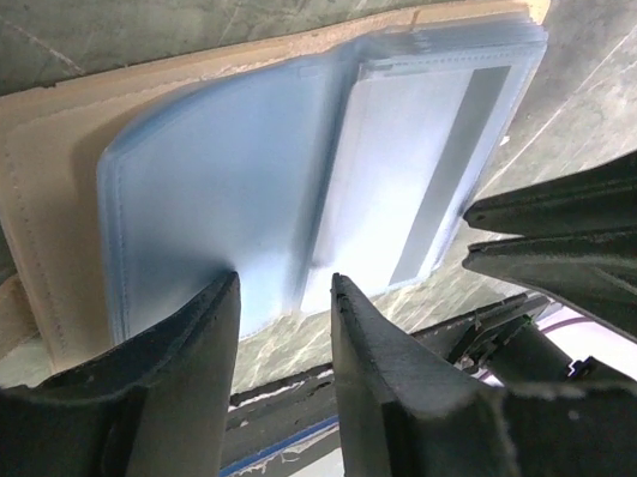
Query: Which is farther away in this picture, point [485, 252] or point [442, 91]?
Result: point [485, 252]
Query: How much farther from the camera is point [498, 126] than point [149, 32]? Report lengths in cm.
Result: about 6.1 cm
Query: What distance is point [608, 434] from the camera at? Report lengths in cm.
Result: about 3.2 cm
